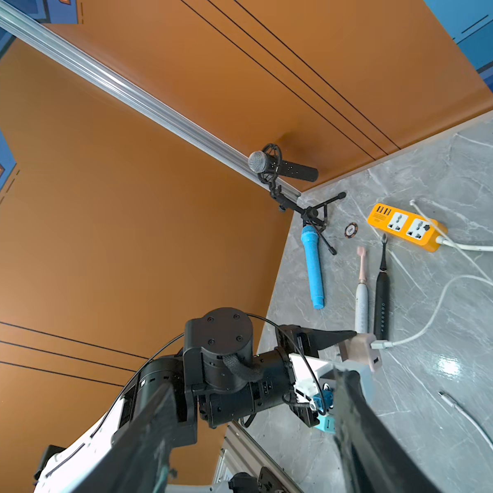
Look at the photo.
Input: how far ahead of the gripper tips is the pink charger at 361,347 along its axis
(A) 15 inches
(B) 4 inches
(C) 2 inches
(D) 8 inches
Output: D
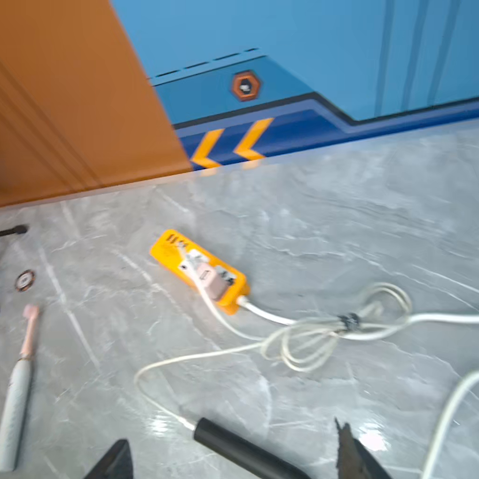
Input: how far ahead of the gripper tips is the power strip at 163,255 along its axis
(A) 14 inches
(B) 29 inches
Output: A
